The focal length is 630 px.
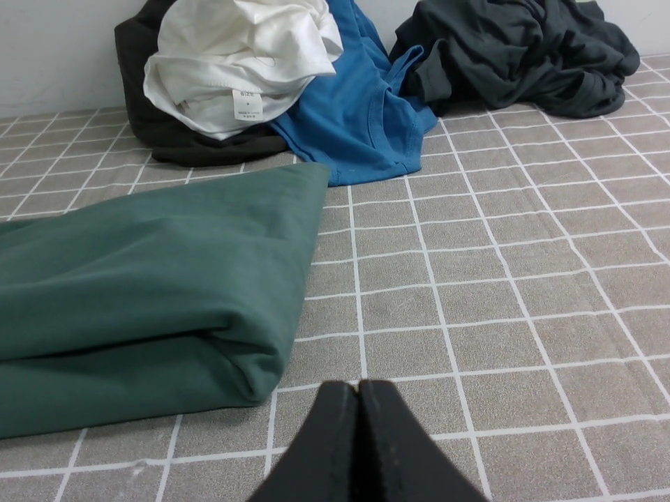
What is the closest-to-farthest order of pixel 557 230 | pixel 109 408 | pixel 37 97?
pixel 109 408
pixel 557 230
pixel 37 97

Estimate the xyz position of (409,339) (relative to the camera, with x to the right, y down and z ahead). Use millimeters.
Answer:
(43, 51, 365)

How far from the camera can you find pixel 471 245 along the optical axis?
0.441 meters

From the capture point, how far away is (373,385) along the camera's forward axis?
11.1 cm

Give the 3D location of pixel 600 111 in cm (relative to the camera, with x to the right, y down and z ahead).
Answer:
(25.1, -13.2, 60.3)

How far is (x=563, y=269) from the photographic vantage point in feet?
1.335

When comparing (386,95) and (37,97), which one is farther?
(37,97)

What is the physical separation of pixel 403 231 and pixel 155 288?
0.655 feet

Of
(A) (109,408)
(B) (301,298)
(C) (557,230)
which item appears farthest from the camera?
(C) (557,230)

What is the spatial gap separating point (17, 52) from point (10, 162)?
0.591 ft

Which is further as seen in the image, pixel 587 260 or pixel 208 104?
pixel 208 104

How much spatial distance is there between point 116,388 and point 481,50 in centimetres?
45.7

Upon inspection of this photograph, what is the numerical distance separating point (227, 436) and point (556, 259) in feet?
0.790

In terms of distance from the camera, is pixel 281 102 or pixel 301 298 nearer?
pixel 301 298

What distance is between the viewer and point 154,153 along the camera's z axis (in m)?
0.617

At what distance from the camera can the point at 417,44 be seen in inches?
24.11

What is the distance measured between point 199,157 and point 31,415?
1.071 feet

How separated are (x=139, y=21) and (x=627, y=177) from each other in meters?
0.516

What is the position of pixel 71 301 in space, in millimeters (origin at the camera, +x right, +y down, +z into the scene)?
(-139, 27, 335)

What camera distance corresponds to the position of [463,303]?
0.386 metres

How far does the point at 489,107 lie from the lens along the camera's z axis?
0.645m

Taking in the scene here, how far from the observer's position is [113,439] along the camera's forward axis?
322mm

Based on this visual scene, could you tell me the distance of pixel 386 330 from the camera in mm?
372
